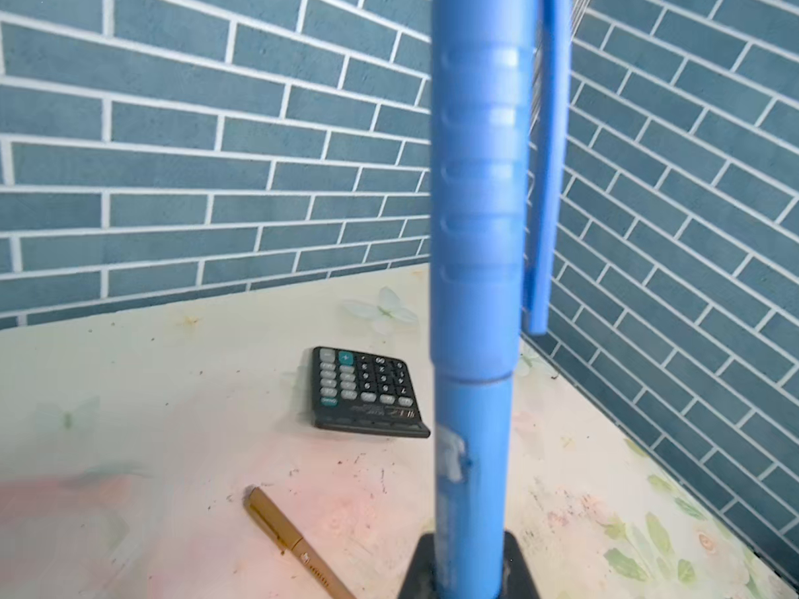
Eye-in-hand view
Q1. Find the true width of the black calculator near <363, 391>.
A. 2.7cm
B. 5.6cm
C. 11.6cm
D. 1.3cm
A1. C.

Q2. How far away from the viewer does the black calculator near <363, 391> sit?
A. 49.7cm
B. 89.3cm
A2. A.

